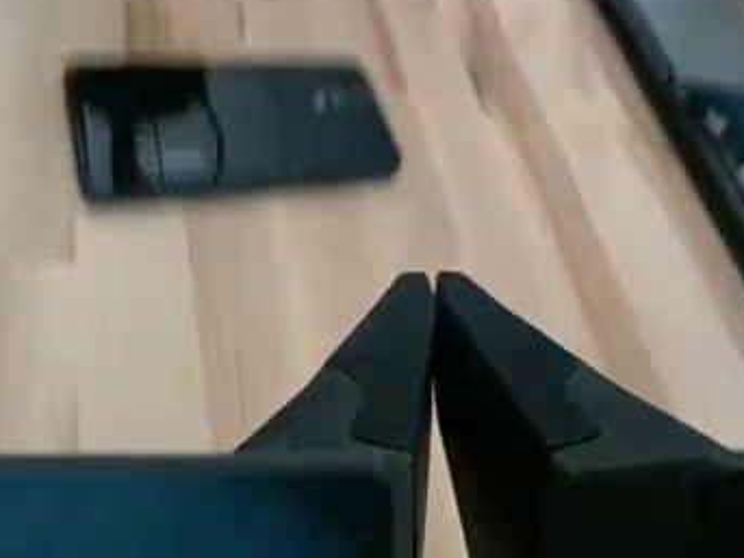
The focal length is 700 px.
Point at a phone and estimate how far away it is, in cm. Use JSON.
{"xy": [191, 129], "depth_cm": 32.9}
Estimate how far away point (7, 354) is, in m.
0.255
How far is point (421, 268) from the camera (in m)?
0.340
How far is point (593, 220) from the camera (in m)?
0.399
